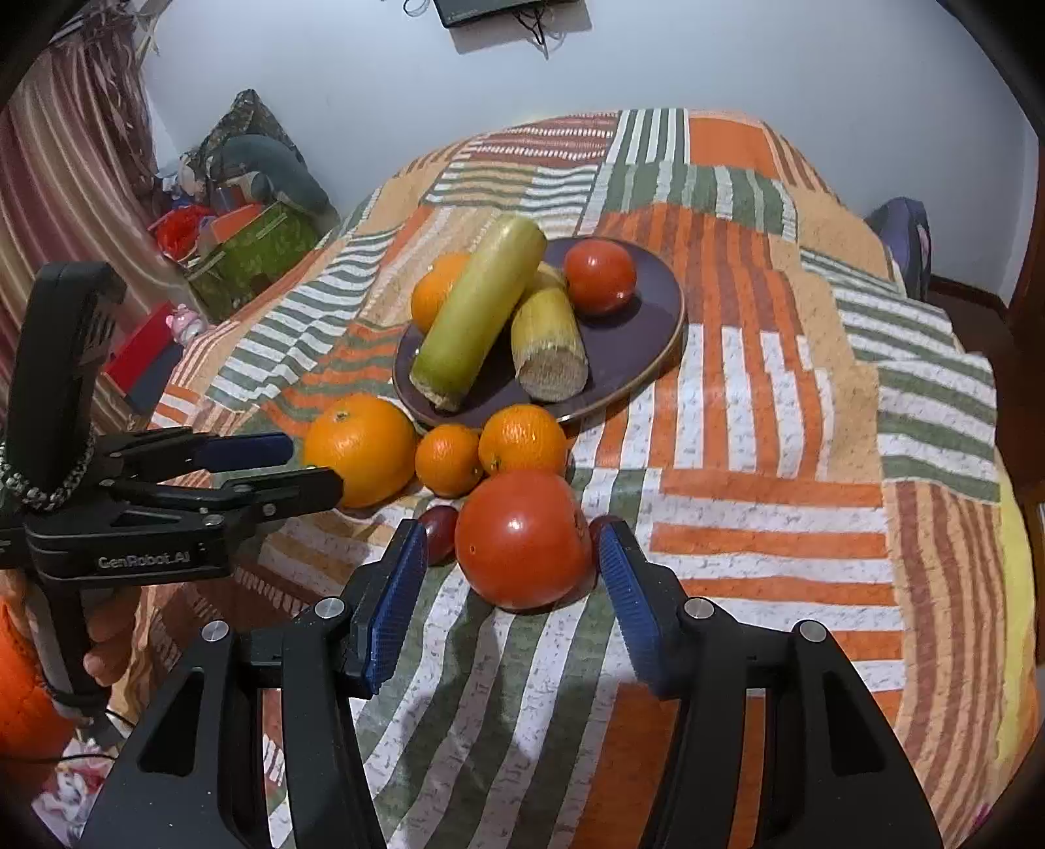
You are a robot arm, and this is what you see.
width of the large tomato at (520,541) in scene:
5 cm.
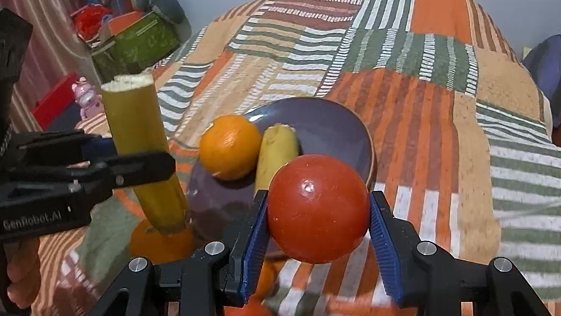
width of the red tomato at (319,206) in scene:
4 cm.
